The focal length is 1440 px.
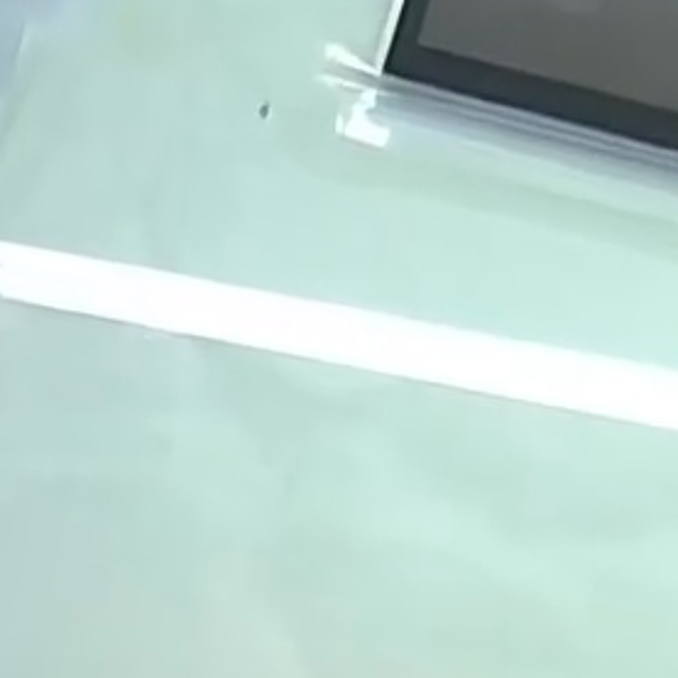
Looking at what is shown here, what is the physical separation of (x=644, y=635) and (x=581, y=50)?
123 mm

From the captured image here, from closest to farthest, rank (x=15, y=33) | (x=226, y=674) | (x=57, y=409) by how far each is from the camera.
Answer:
(x=226, y=674) → (x=57, y=409) → (x=15, y=33)

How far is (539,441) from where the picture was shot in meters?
0.280

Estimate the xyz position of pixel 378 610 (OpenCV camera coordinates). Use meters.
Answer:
(0.007, 0.049, 0.263)

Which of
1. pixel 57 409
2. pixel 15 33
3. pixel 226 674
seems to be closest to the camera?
pixel 226 674

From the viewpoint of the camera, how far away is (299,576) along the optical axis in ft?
0.865

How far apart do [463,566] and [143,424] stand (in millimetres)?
66

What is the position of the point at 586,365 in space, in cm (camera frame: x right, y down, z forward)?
(4.9, 0.5, 28.8)

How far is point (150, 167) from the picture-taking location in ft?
0.981

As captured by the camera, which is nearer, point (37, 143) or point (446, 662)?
point (446, 662)

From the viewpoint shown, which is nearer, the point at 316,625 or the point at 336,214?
the point at 316,625

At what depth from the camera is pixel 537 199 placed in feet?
0.981

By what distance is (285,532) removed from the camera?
0.268m

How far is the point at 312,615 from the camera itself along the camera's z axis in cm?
26.0

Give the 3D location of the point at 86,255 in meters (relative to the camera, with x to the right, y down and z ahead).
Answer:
(-0.051, -0.017, 0.291)

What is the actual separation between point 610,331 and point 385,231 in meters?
0.049

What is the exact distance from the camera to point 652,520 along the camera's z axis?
27.5 centimetres

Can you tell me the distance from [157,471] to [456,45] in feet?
0.370

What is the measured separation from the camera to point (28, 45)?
30.8cm

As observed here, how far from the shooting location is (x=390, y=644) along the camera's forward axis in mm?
261

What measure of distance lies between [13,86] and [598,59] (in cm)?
12.6

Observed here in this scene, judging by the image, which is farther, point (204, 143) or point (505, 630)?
point (204, 143)

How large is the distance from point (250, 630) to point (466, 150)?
0.110 metres
